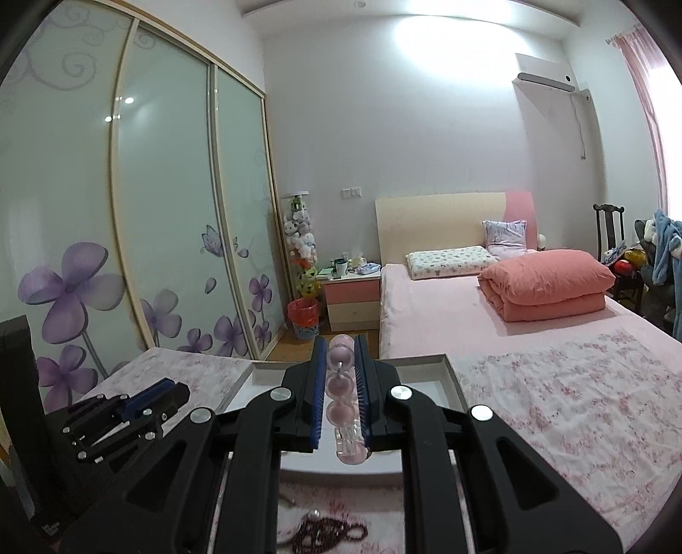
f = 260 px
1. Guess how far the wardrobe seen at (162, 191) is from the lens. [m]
1.02m
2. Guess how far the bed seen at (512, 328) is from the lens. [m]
0.98m
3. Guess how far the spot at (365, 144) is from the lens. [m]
2.06m
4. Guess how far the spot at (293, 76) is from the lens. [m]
1.97m
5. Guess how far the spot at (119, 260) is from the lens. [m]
0.74m
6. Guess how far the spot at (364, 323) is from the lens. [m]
2.09m
